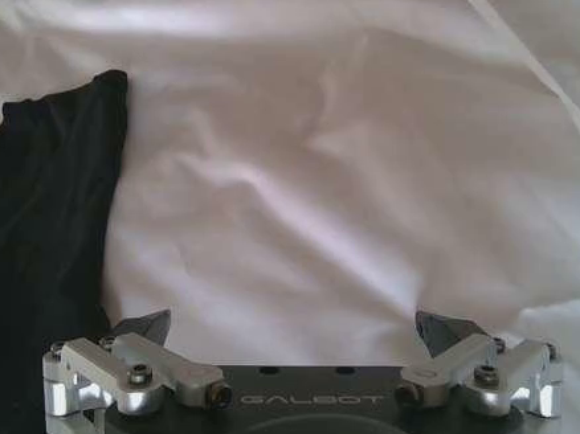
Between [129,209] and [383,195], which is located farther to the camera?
[129,209]

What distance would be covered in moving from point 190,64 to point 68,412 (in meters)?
0.31

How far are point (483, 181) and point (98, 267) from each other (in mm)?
222

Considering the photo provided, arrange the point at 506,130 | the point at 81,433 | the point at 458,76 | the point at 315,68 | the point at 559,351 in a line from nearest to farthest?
the point at 81,433 → the point at 559,351 → the point at 506,130 → the point at 458,76 → the point at 315,68

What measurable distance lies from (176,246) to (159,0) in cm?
26.9

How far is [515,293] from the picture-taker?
0.20m

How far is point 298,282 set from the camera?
0.803 feet

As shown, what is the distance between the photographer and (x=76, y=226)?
33.7cm

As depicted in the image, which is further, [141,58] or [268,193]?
[141,58]

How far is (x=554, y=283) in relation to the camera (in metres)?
0.20

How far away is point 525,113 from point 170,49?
0.979 feet

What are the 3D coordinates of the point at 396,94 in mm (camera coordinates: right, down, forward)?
(57, -66, 280)

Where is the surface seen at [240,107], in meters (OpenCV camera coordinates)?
(-0.033, -0.072, 0.340)

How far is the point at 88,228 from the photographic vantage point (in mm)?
327

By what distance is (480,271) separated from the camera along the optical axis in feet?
0.69

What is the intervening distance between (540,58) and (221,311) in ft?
0.61

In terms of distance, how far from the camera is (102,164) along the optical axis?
359 millimetres

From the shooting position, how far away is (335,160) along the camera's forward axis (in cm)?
27.3

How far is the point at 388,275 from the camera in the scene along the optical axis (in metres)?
0.23

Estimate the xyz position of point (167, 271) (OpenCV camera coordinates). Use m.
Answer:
(-0.068, 0.031, 0.288)

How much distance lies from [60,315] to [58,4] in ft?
1.36

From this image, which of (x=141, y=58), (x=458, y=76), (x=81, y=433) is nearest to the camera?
(x=81, y=433)
